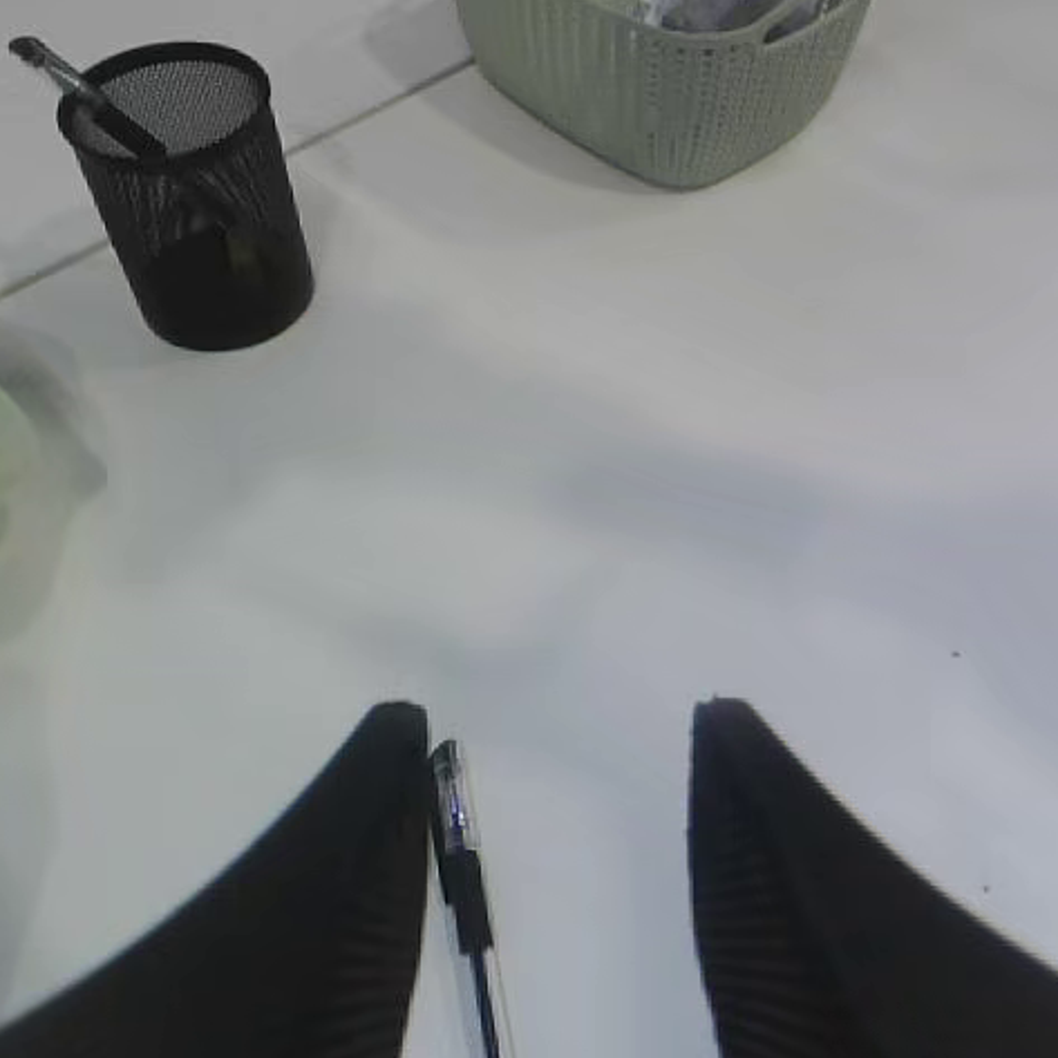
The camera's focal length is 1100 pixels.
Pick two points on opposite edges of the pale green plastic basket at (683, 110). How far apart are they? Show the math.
True size ~ 17.7 cm
Edges: (499, 88), (833, 88)
Size in the image = 833 - 499 = 334 px
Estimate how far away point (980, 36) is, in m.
0.646
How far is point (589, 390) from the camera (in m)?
0.479
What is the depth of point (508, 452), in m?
0.458
